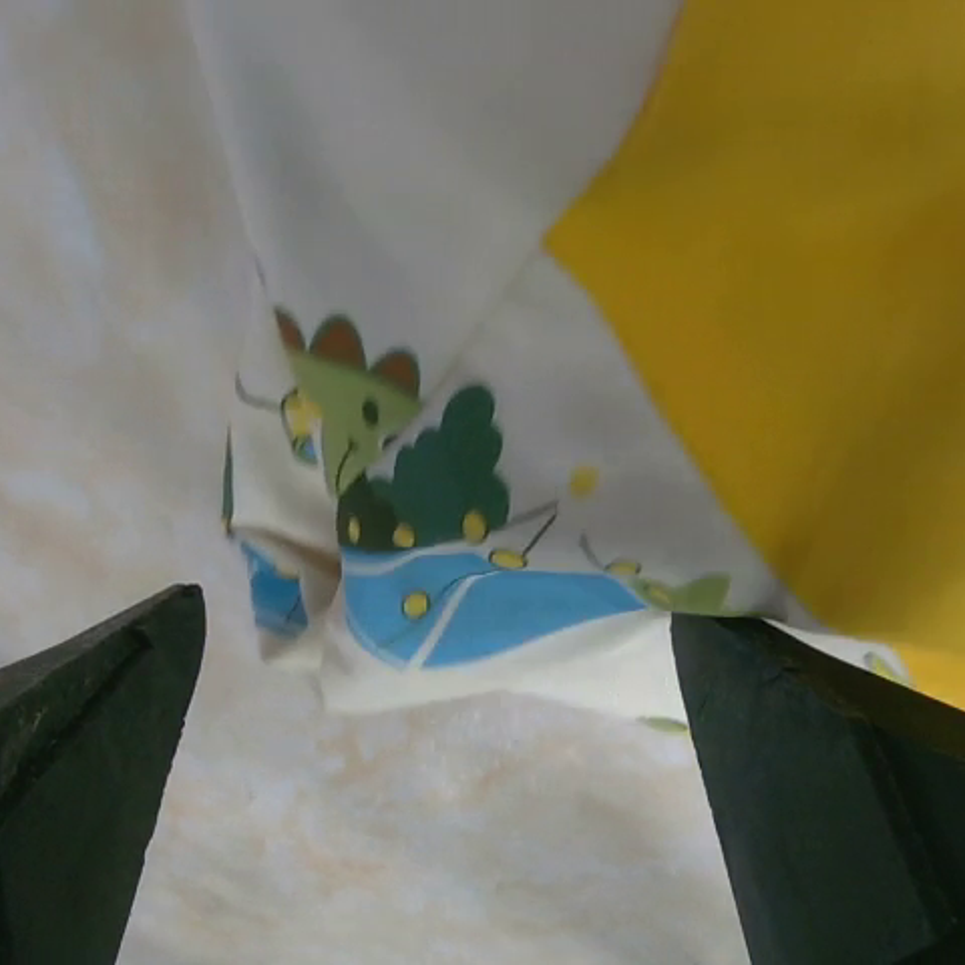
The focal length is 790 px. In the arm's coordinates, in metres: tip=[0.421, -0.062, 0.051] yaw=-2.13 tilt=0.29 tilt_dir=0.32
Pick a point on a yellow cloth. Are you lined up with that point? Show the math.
Yellow cloth: at (835, 242)
Going straight down, the gripper lands at: (438, 596)
Offset right in the image: about 0.054 m
Offset up in the image: about 0.069 m
Image right, in the arm's axes = (cos(yaw), sin(yaw)) = (cos(-2.13), sin(-2.13)) = (-0.531, -0.848)
Image up, in the arm's axes = (-sin(yaw), cos(yaw)) = (0.848, -0.531)
Move = offset right * image right + offset up * image up = 0.054 * (-0.531, -0.848) + 0.069 * (0.848, -0.531) = (0.030, -0.082) m
Goal = tip + move = (0.421, -0.062) + (0.030, -0.082) = (0.451, -0.144) m
Length of the move = sqrt(0.030^2 + (-0.082)^2) = 0.087 m
Lined up (within 0.02 m)? 0.087 >= 0.02, so no
